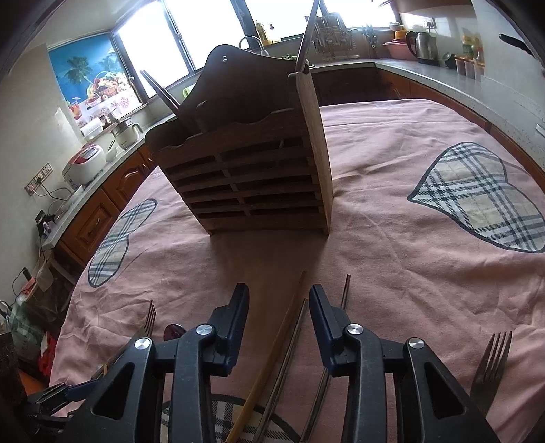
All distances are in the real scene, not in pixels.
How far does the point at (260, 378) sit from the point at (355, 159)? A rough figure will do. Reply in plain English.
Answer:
About 26 cm.
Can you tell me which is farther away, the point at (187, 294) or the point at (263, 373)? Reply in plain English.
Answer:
The point at (187, 294).
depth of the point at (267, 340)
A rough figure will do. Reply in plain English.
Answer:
Approximately 13 cm.
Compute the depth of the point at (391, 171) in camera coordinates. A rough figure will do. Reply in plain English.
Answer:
Estimated at 22 cm.
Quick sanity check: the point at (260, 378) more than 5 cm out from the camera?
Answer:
yes
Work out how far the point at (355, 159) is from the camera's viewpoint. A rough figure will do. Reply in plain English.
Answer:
Depth: 25 cm.
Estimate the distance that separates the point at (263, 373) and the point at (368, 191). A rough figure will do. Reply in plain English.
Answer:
19 cm
